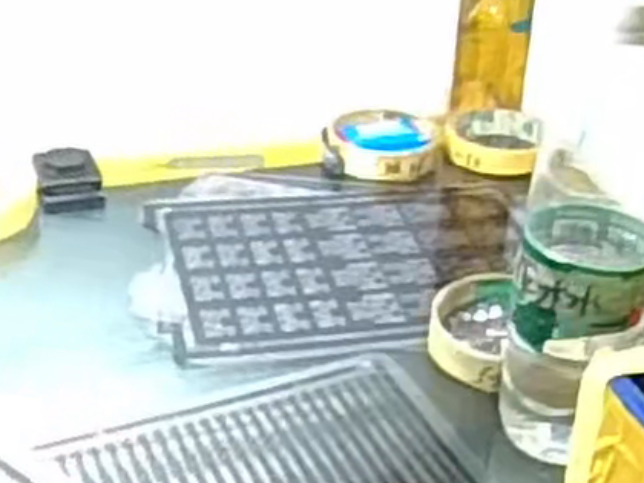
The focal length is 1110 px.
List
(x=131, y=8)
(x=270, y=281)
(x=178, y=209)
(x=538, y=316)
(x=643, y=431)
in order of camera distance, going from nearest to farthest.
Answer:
(x=643, y=431)
(x=538, y=316)
(x=270, y=281)
(x=178, y=209)
(x=131, y=8)

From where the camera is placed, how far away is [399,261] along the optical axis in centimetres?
70.8

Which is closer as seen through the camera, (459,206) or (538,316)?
(538,316)

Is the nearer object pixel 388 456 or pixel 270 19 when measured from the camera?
pixel 388 456

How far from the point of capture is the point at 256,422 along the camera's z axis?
1.827ft

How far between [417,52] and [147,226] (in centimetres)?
29.3

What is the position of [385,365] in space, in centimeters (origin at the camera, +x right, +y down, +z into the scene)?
(3.4, 6.7, 59.9)

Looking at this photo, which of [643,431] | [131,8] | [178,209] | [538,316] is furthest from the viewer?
[131,8]

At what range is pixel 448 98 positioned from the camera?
926 millimetres

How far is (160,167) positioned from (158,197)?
40mm

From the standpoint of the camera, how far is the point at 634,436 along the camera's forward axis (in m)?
0.437

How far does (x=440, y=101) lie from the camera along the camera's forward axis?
925 millimetres

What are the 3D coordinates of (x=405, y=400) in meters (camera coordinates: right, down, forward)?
(0.043, 0.083, 0.575)

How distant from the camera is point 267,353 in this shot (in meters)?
0.613

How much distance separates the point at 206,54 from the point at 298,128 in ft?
0.310

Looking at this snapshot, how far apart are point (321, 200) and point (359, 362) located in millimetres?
212

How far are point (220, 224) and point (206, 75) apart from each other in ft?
0.791

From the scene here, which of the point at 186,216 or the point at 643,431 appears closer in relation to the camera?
the point at 643,431

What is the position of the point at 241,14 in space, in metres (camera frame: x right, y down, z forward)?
(-0.064, -0.184, 0.934)

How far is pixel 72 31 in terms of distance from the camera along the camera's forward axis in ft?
3.025

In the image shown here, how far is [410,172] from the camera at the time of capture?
82.6 cm

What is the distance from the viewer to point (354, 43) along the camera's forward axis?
92.1 centimetres

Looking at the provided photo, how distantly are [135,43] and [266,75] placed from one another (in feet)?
0.347
